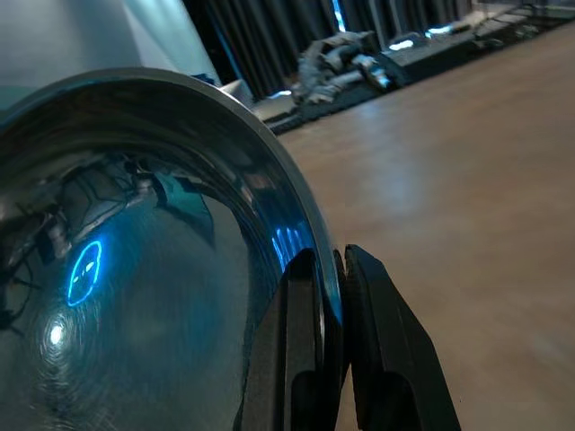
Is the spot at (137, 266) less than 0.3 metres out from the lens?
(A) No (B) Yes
B
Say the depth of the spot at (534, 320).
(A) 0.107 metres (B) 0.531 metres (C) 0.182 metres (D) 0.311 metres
C
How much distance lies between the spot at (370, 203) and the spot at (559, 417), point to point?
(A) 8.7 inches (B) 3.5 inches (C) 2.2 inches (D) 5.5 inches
A
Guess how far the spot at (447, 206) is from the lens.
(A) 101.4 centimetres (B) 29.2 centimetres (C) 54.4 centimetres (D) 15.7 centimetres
B
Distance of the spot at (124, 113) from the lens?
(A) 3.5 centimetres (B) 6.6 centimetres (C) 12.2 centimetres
C
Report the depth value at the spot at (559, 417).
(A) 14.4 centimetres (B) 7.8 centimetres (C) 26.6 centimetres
A
